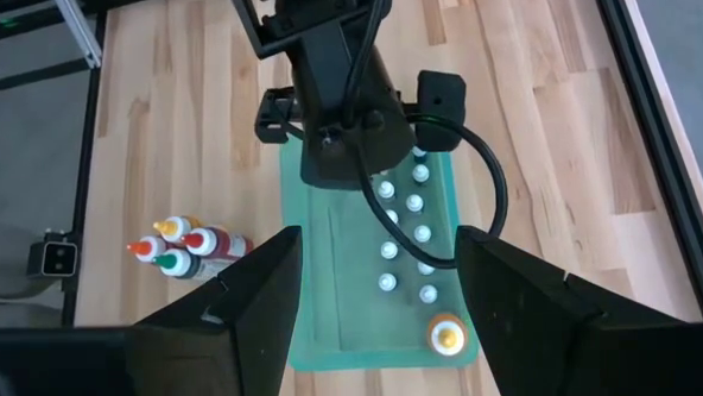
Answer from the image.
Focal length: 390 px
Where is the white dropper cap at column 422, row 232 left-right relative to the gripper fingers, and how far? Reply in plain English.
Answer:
Lining my fingers up with the white dropper cap at column 422, row 232 takes a sideways move of 6.4 centimeters to the right.
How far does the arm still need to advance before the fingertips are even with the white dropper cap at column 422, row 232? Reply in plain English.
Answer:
The forward offset of the white dropper cap at column 422, row 232 from the gripper's fingertips along the approach axis is 26.2 centimeters.
